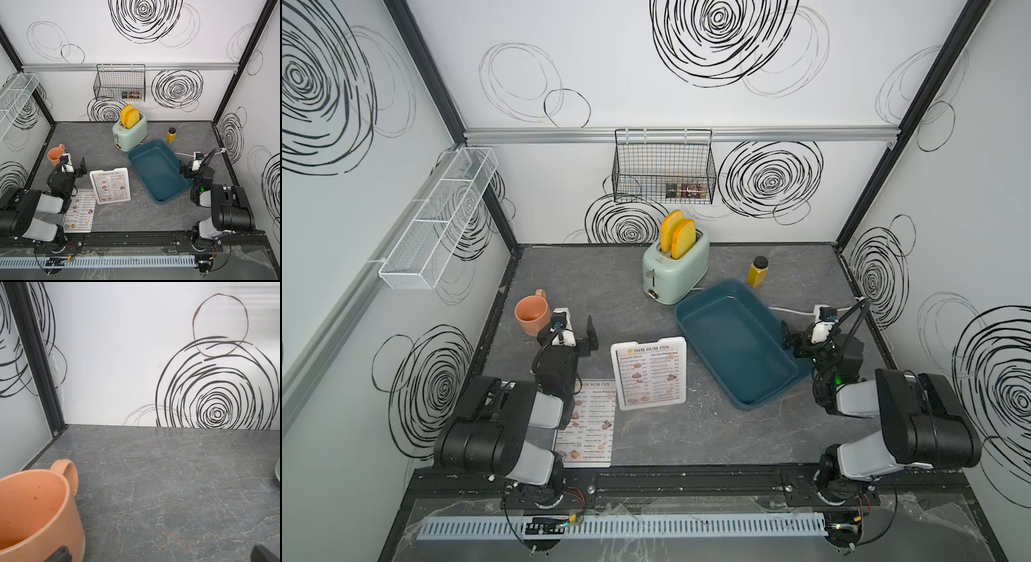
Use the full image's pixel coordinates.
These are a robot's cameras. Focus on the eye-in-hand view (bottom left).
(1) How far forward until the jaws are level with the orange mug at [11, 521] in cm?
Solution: 8.0
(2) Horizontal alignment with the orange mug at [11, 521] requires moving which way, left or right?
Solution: left
